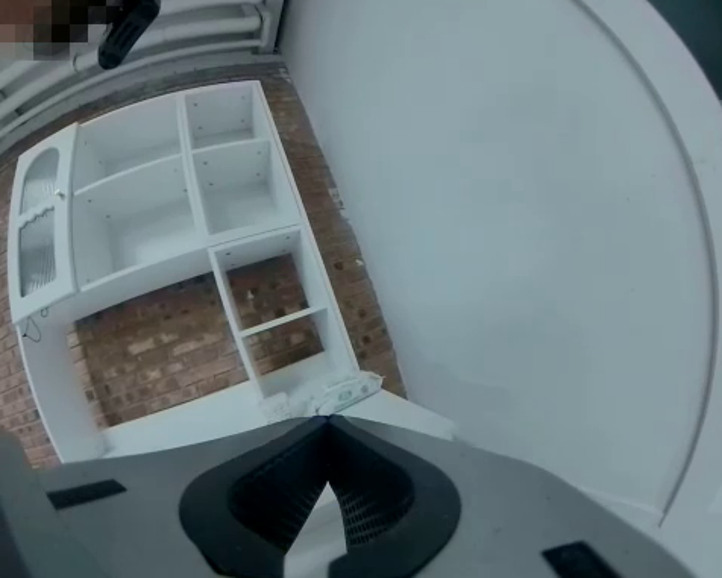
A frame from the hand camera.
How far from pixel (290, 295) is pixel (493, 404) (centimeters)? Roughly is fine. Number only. 82
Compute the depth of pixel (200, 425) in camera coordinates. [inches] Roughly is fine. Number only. 21
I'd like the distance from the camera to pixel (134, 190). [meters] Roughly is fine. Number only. 0.52
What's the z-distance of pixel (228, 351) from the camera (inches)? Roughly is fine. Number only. 30
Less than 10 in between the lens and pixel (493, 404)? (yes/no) No.
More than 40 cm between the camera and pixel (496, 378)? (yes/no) Yes.
